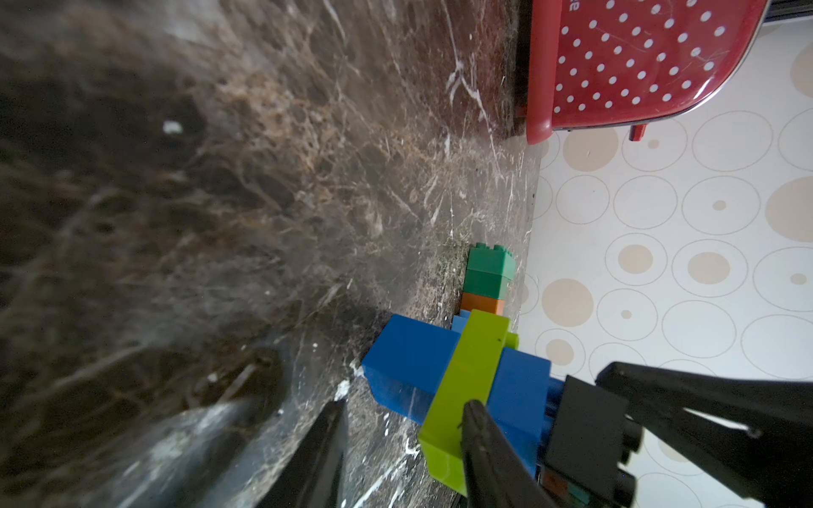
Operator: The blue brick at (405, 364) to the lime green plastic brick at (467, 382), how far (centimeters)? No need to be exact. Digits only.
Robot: 3
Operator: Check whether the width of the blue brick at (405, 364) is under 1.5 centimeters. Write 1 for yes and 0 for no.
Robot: 0
